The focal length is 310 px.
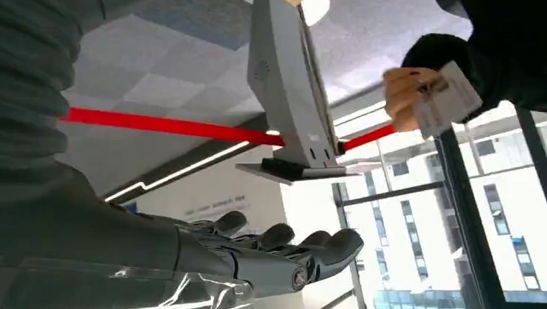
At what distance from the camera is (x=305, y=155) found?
1.220m

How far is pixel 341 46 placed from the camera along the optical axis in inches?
95.33

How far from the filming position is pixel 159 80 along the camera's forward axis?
235.2 cm

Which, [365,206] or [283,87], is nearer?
[283,87]

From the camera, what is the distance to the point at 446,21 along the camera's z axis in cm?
233.0

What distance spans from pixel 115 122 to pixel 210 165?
10.973ft

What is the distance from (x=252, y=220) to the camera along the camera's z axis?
3.621 meters

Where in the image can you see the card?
(448, 99)

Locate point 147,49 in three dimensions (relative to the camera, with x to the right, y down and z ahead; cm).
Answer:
(-78.6, -65.4, 195.5)

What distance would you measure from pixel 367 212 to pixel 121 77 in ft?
10.325

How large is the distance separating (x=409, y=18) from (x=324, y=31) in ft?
2.058

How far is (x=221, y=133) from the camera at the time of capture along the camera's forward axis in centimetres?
111.2

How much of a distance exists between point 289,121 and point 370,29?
1.408 m

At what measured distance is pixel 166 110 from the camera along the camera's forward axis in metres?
2.913

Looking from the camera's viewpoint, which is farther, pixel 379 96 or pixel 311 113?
pixel 379 96

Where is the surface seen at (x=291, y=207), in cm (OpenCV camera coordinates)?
(19.4, 58.4, 340.1)

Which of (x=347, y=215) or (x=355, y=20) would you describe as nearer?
(x=355, y=20)

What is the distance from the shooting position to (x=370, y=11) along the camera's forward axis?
2051mm
